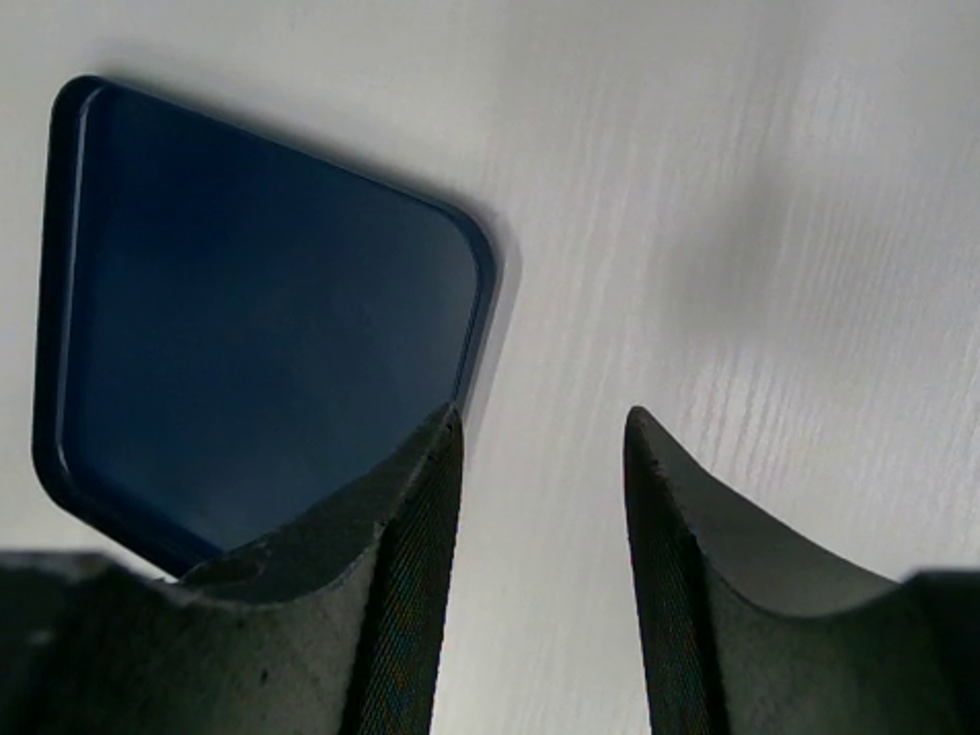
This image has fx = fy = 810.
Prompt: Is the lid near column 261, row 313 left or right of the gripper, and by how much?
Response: 4.1in to the left to line up with the lid near column 261, row 313.

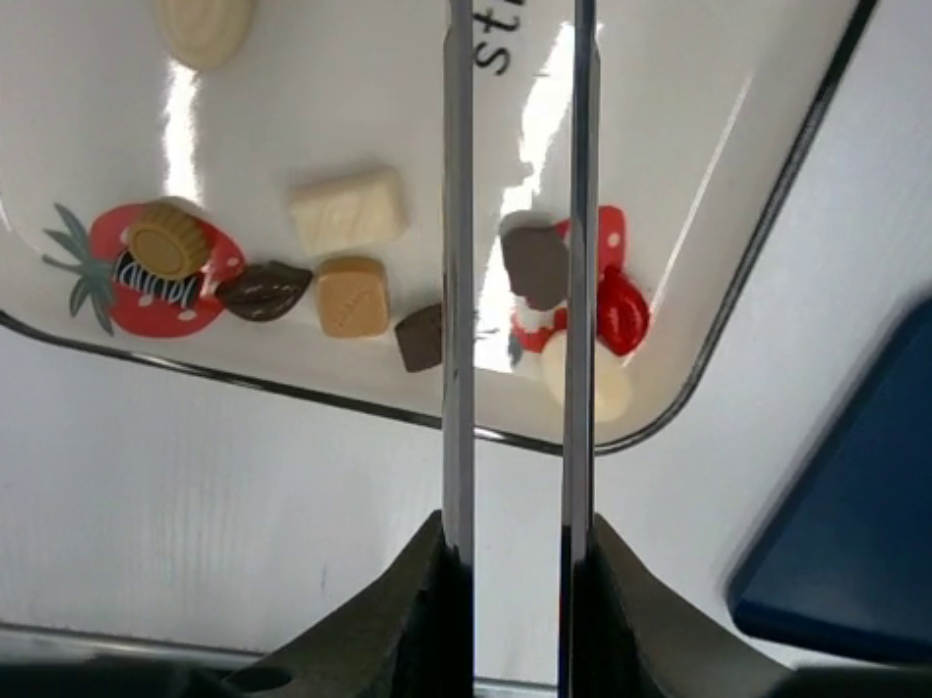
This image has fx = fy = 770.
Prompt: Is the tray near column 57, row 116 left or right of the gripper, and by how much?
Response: 5.5in to the left to line up with the tray near column 57, row 116.

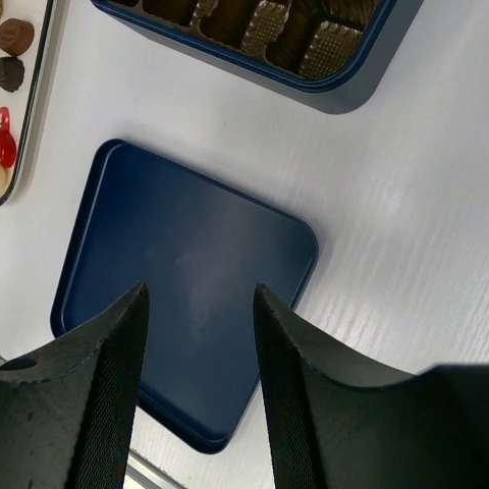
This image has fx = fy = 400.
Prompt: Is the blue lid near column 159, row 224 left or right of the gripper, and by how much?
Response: 1.3in to the left to line up with the blue lid near column 159, row 224.

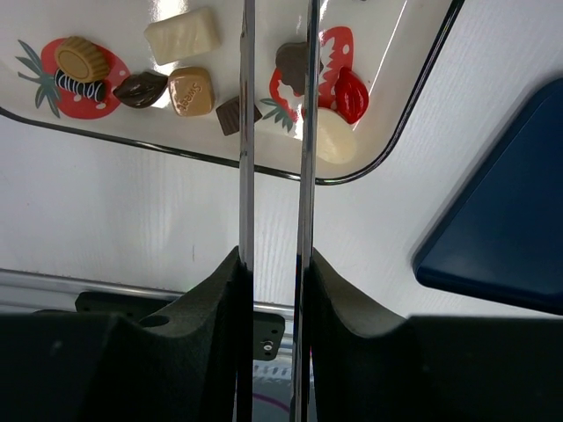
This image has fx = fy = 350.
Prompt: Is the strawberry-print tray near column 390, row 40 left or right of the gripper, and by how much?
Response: 2.5in to the right to line up with the strawberry-print tray near column 390, row 40.

